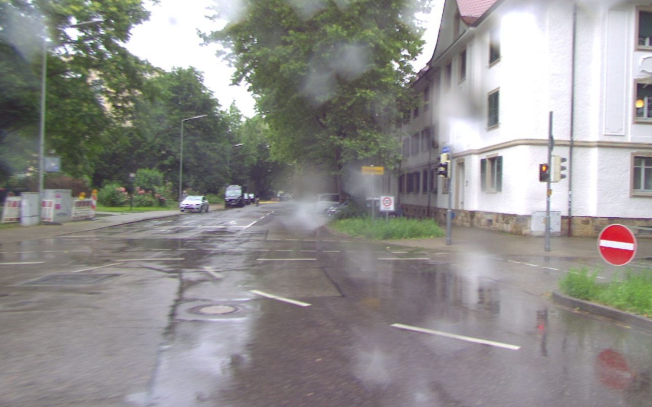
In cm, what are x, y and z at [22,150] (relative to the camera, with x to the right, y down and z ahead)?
(-1800, -306, 3077)

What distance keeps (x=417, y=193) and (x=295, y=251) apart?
25.0 meters

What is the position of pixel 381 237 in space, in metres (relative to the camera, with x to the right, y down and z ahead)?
(2.26, 1.32, 19.99)

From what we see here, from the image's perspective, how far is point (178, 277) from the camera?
918cm

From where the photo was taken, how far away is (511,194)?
2090 centimetres

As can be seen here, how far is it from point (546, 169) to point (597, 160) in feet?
18.1

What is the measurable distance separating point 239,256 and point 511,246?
9.63 metres

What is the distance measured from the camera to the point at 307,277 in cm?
931

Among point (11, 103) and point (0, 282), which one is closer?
point (0, 282)

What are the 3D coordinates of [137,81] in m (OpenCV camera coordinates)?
(-10.55, -6.62, 28.62)

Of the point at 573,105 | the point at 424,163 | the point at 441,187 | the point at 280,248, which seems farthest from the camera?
the point at 424,163

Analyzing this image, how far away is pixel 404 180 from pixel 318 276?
35439 millimetres

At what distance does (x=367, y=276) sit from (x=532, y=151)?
13289 mm

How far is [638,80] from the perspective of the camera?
19.7 metres

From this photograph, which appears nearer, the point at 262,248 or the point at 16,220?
the point at 262,248

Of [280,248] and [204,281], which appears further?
[280,248]

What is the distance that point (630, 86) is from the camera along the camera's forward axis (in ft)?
64.9

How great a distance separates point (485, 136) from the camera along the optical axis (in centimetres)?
2411

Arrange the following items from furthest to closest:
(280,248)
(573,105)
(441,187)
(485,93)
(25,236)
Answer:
(441,187) > (485,93) > (573,105) > (25,236) > (280,248)

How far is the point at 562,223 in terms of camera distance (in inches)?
772

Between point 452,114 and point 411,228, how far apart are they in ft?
35.7

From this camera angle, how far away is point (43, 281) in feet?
28.8

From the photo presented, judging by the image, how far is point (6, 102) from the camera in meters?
22.3
